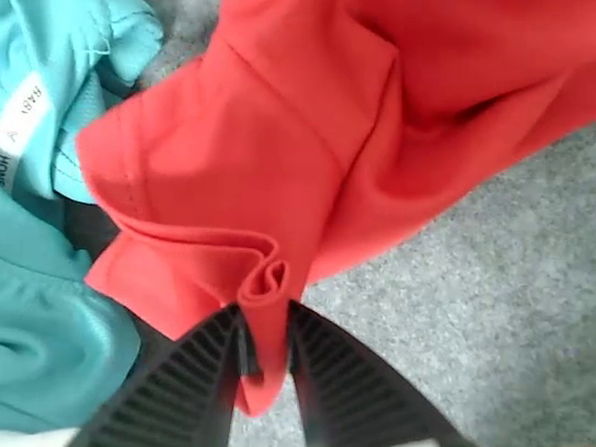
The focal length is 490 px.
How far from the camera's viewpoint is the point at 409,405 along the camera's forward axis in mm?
89

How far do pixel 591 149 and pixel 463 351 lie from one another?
3.28 inches

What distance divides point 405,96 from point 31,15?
11.0cm

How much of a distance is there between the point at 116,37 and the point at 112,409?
0.349 feet

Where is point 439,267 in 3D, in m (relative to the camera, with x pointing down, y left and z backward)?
(0.016, -0.052, -0.180)

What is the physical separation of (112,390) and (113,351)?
0.015 metres

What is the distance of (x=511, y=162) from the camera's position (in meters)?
0.167

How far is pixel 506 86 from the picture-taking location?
15.8 centimetres

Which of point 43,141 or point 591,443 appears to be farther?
point 591,443

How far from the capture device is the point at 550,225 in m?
0.172

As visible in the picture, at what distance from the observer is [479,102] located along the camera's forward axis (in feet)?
0.535

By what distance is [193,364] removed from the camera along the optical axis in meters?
0.102

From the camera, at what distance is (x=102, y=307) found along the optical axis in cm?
16.5

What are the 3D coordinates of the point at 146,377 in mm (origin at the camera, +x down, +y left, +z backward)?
(30, 30, -97)

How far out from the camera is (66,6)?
138mm

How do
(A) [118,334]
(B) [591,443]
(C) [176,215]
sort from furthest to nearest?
(B) [591,443] → (A) [118,334] → (C) [176,215]

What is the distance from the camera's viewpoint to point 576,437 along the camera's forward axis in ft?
0.620

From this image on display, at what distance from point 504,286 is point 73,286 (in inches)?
5.87

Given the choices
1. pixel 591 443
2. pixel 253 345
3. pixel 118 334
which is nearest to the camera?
pixel 253 345

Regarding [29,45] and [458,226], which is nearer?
[29,45]

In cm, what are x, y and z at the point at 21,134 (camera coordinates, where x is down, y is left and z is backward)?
(-2.9, 8.9, -16.1)

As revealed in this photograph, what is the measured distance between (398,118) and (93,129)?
3.65 inches

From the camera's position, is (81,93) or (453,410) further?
(453,410)
